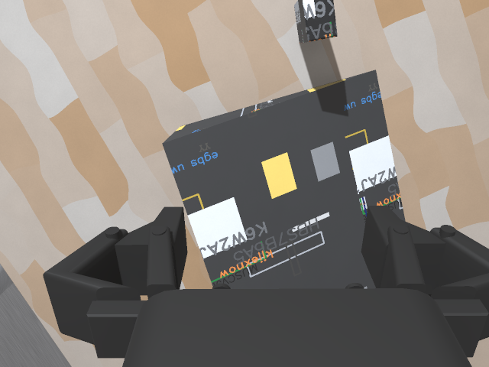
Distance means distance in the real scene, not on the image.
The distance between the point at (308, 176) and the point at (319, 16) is 0.093m.
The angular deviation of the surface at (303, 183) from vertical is 68 degrees.
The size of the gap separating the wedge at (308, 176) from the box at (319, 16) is 0.026m.
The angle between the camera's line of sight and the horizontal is 72 degrees.
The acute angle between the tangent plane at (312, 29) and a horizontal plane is 0 degrees.
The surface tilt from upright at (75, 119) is 90 degrees.
